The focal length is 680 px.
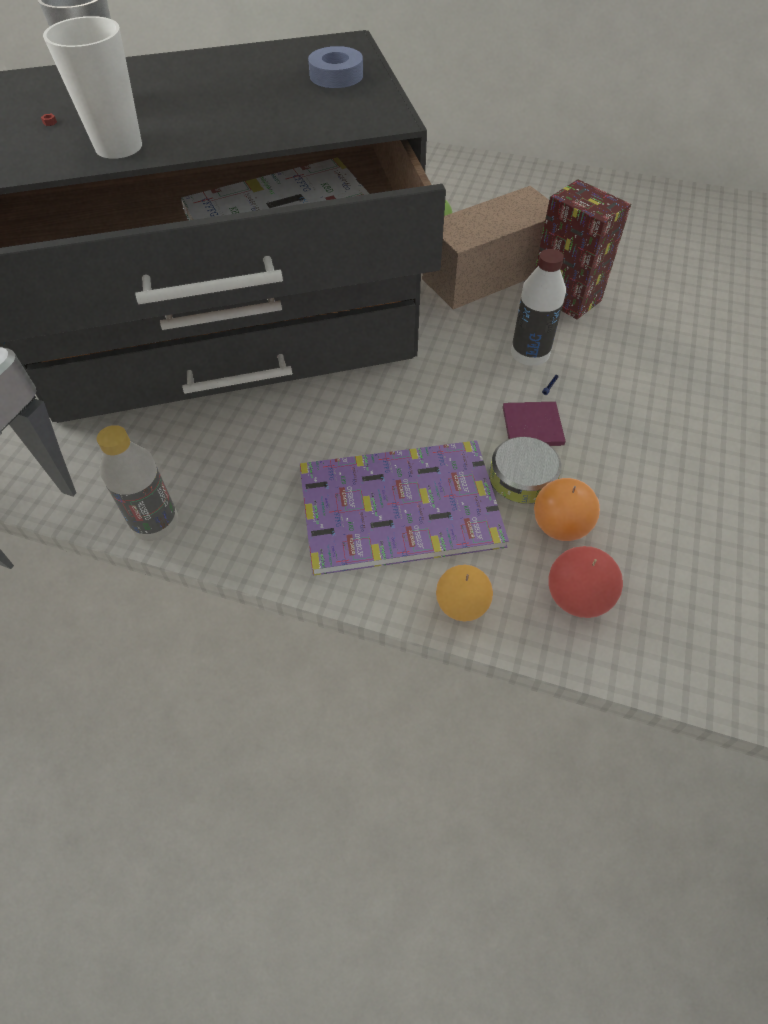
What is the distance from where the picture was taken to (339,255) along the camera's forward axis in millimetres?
707

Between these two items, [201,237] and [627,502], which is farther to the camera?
[627,502]

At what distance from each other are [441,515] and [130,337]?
437 mm

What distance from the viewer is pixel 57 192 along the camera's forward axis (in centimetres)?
84.9

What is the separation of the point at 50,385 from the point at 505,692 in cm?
96.0

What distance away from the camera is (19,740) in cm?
128.3

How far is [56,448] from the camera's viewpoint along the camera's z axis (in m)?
0.634

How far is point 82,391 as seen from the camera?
0.876 metres

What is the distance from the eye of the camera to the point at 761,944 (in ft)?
3.568

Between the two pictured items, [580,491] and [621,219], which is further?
[621,219]

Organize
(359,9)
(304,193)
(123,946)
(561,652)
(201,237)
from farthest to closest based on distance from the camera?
(359,9)
(123,946)
(304,193)
(561,652)
(201,237)

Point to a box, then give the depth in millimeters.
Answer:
[489, 247], 991 millimeters

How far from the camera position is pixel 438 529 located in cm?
79.7

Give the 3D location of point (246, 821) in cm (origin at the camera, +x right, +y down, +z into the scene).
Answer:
(-24.3, 54.7, 119.9)

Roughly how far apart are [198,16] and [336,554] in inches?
45.64

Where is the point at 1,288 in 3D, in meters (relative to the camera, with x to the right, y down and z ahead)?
(-0.364, -0.213, 0.646)

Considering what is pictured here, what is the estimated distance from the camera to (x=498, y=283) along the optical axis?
3.472 ft

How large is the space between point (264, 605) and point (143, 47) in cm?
125.9
